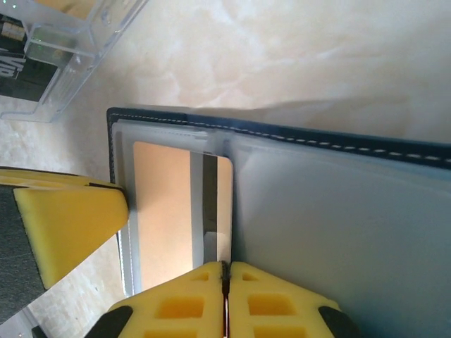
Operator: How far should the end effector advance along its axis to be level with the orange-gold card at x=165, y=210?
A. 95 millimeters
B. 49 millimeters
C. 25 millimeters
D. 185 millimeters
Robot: C.
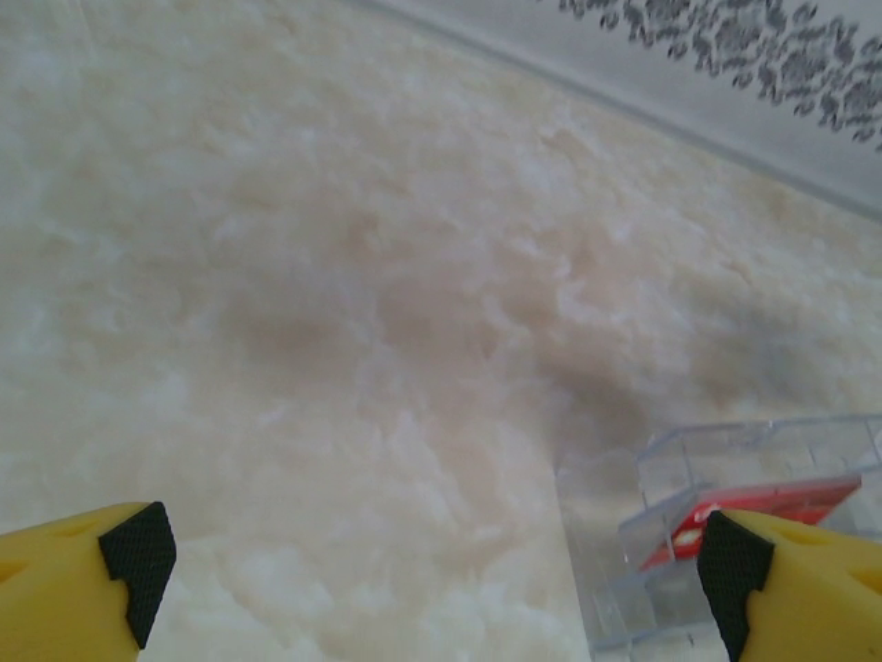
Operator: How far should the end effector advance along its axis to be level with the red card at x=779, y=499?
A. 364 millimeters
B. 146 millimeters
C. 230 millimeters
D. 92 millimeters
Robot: D.
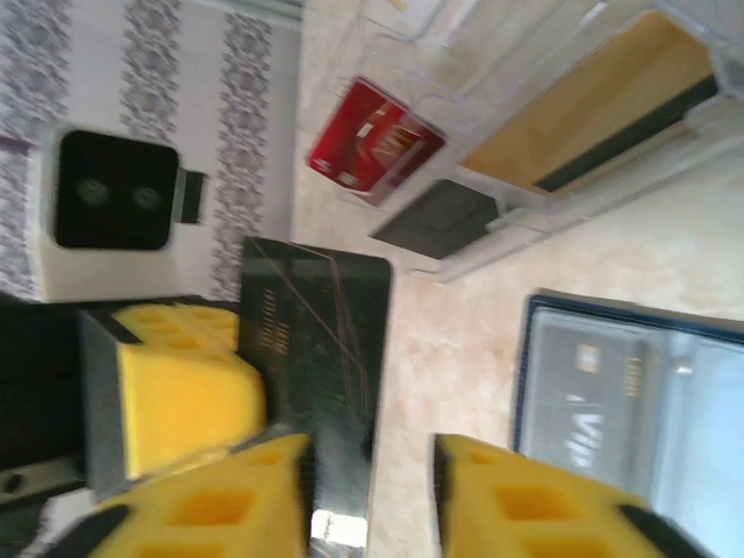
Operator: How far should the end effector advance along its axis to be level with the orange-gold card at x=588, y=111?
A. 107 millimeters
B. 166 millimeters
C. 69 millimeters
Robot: A.
